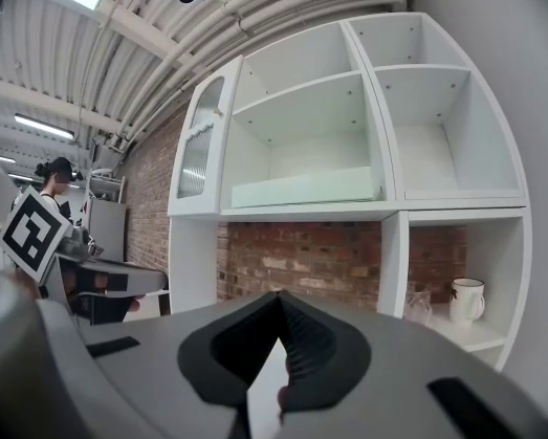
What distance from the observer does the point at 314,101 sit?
1.213 feet

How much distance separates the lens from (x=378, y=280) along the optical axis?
1.550 feet

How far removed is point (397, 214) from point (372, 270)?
34.7cm

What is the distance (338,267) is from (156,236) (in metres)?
1.53

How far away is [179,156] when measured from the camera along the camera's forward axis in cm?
56.0

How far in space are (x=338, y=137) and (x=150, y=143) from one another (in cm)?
250.6

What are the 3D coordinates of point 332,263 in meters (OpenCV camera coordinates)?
(0.217, 0.164, 0.559)

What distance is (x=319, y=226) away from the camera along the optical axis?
59.4 centimetres

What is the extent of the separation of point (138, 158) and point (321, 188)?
2.99m

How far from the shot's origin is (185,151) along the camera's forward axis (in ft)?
1.80

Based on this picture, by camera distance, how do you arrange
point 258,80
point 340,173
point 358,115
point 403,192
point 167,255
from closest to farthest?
point 403,192, point 340,173, point 358,115, point 258,80, point 167,255

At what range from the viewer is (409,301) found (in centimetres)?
40.9

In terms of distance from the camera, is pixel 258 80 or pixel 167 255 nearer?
pixel 258 80

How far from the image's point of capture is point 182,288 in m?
0.59

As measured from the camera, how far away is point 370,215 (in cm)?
31.0

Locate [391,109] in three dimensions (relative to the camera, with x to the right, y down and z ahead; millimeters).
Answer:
(343, -323, 342)

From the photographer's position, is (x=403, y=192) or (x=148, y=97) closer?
(x=403, y=192)
